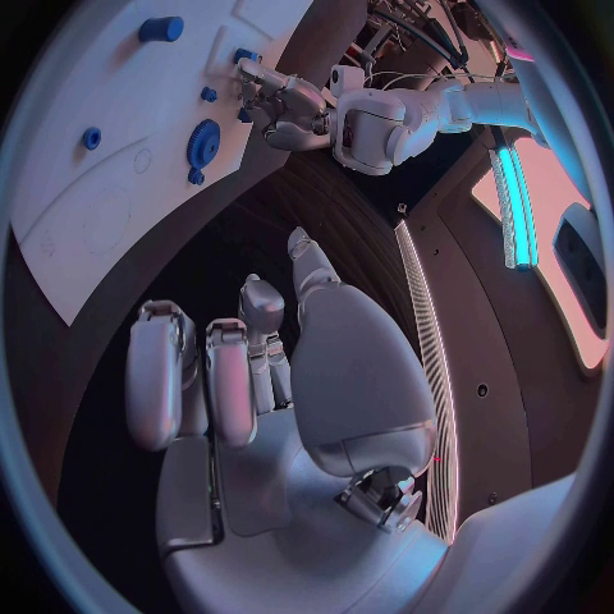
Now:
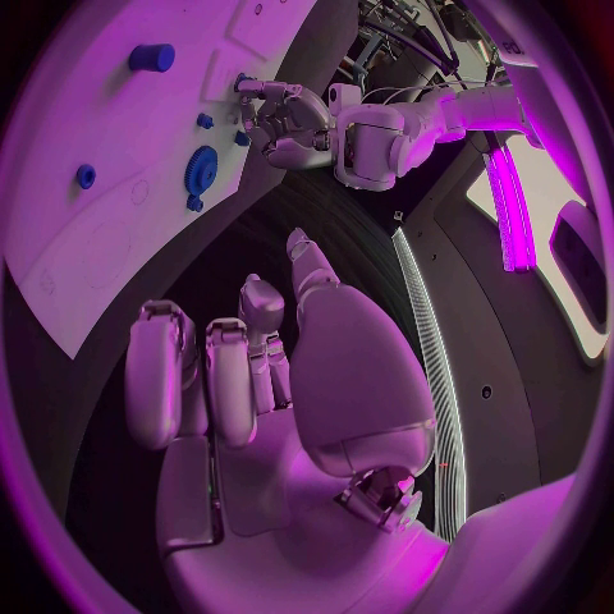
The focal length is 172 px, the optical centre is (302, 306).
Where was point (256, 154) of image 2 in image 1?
[257, 133]
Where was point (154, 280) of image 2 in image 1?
[153, 252]
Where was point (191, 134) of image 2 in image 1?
[194, 107]
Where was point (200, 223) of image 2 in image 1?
[201, 197]
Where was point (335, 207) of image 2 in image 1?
[339, 195]
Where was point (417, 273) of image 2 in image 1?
[418, 266]
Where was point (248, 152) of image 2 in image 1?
[252, 129]
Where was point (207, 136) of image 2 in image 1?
[211, 109]
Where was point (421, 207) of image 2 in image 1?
[425, 201]
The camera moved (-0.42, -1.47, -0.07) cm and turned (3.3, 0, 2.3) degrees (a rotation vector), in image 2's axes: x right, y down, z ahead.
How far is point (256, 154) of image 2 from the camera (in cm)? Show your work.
In image 1: (257, 133)
Lens distortion: too large to triangulate
Depth ≈ 34.1 cm
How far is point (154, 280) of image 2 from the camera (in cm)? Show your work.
In image 1: (153, 252)
Lens distortion: too large to triangulate
Depth ≈ 22.0 cm
